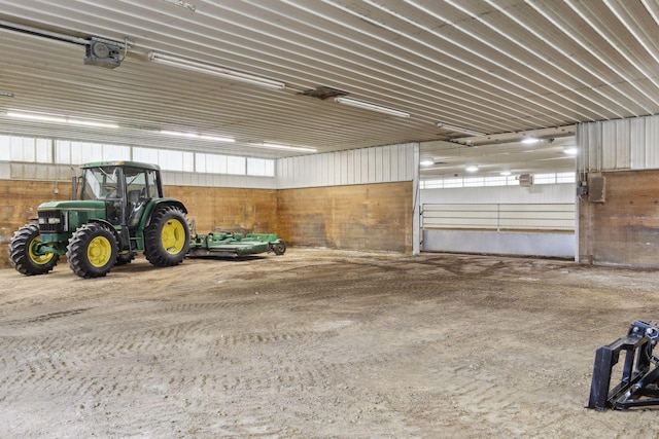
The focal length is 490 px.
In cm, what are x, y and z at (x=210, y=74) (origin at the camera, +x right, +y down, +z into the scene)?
(-202, -247, 827)

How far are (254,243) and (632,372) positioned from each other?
11967 millimetres

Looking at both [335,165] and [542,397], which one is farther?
[335,165]

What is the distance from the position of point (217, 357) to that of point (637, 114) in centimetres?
1187

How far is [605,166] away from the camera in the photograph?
12484 millimetres

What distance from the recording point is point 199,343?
16.9 feet

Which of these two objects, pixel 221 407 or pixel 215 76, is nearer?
pixel 221 407

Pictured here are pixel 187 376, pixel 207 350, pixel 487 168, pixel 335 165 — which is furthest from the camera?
pixel 487 168

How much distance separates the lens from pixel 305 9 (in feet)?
19.2

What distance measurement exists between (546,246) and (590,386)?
38.2ft

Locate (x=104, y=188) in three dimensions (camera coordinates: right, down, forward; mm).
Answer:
(-5425, -745, 11719)

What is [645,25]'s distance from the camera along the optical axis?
6.48 meters

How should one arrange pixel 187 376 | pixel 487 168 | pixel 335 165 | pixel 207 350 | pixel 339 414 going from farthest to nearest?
1. pixel 487 168
2. pixel 335 165
3. pixel 207 350
4. pixel 187 376
5. pixel 339 414

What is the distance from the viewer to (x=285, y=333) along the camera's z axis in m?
5.56

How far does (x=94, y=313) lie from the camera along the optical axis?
6816mm

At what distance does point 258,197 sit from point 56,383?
1584 cm

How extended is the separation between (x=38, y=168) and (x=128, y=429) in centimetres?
1316

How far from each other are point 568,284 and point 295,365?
7066mm

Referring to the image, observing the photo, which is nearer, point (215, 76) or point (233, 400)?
point (233, 400)

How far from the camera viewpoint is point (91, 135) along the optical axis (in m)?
14.2

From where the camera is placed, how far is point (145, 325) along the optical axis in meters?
6.02

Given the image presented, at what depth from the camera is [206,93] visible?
9.71 m

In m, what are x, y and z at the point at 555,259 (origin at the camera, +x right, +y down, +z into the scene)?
(6.54, 1.16, 14.06)
